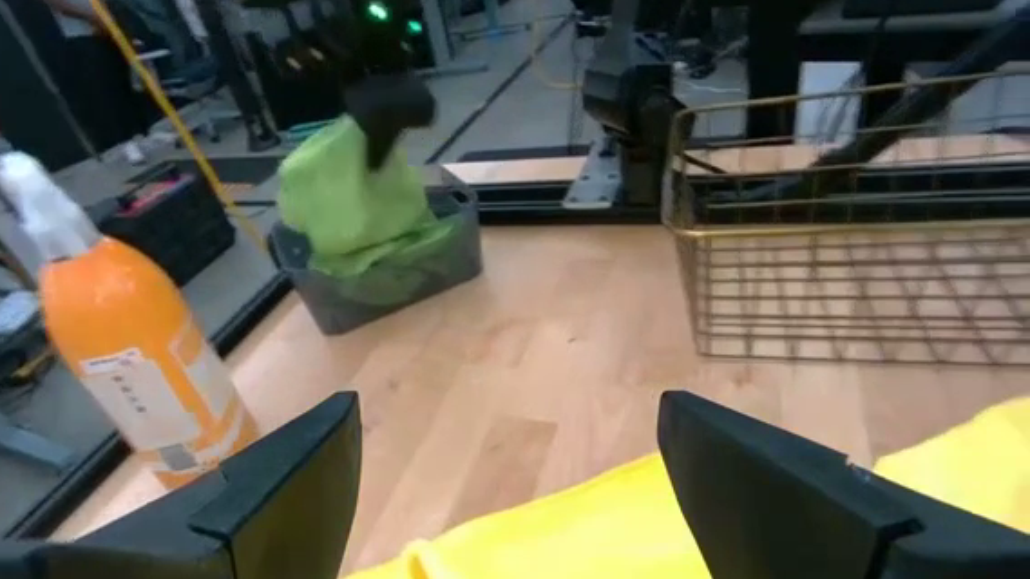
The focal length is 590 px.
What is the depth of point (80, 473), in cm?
47.4
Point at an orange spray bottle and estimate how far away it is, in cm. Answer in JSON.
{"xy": [127, 337], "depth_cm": 37.7}
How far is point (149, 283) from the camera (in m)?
0.390
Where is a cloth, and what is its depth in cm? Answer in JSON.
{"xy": [355, 208], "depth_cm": 52.8}
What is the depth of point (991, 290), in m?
0.427
